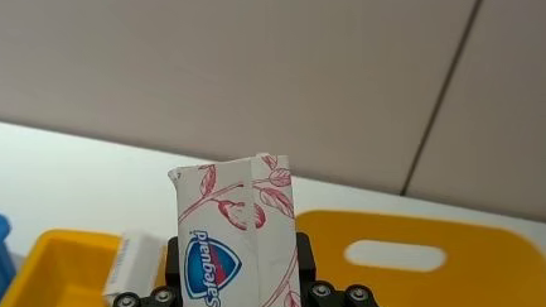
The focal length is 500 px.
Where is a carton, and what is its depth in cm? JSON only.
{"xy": [231, 244], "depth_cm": 15.0}
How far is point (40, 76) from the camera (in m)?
0.590
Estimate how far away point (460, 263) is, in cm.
41.3
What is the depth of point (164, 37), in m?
0.518
